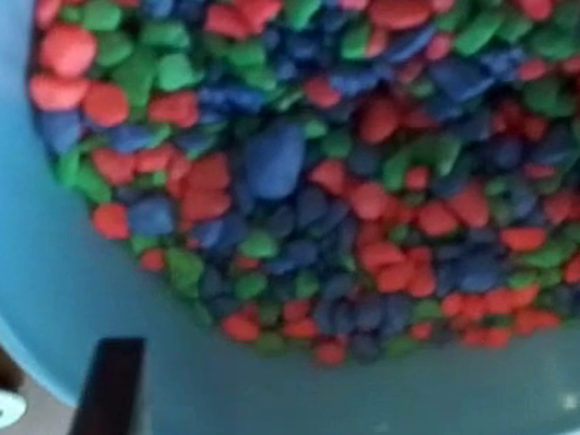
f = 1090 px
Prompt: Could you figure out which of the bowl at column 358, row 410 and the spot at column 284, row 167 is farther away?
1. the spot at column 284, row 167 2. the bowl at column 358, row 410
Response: 2. the bowl at column 358, row 410

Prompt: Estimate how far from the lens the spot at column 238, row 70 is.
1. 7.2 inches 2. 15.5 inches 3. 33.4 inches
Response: 1. 7.2 inches

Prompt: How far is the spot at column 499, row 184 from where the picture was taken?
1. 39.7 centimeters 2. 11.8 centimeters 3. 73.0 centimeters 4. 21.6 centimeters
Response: 4. 21.6 centimeters

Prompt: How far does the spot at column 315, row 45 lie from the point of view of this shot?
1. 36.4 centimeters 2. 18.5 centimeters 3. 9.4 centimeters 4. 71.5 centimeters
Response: 2. 18.5 centimeters

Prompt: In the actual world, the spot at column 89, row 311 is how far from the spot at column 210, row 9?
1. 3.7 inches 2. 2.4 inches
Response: 2. 2.4 inches

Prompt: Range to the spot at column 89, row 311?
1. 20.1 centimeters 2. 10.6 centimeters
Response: 1. 20.1 centimeters

